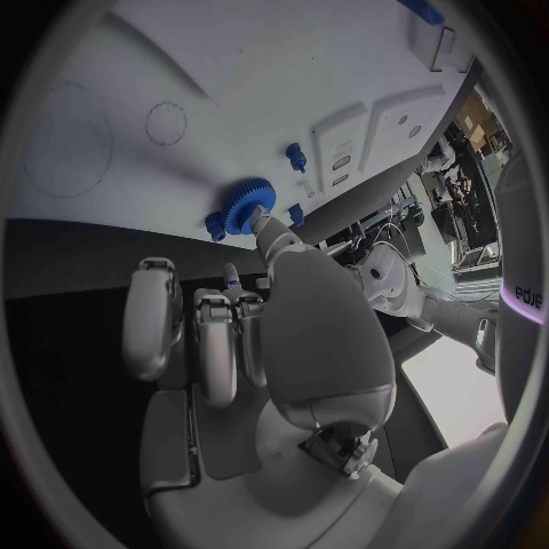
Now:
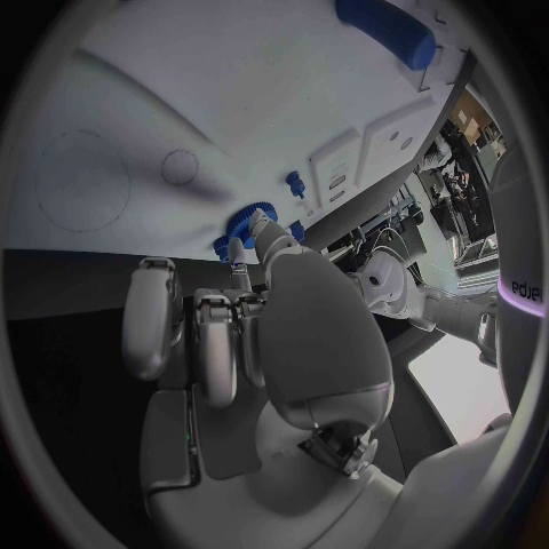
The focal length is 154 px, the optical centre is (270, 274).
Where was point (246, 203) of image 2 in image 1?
[241, 175]
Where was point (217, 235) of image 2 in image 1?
[209, 210]
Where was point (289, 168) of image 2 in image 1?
[290, 139]
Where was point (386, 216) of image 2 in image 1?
[386, 214]
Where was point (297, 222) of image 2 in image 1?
[297, 205]
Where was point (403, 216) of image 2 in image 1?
[403, 216]
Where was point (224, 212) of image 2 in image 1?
[216, 183]
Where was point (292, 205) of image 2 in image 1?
[291, 185]
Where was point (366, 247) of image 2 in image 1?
[365, 244]
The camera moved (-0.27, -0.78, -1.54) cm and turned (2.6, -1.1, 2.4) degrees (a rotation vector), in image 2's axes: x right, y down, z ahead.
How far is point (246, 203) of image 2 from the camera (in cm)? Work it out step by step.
Match in image 1: (241, 175)
Lens distortion: too large to triangulate
Estimated depth ~ 14.0 cm
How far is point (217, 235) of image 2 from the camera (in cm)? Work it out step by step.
Match in image 1: (209, 210)
Lens distortion: too large to triangulate
Estimated depth ~ 16.1 cm
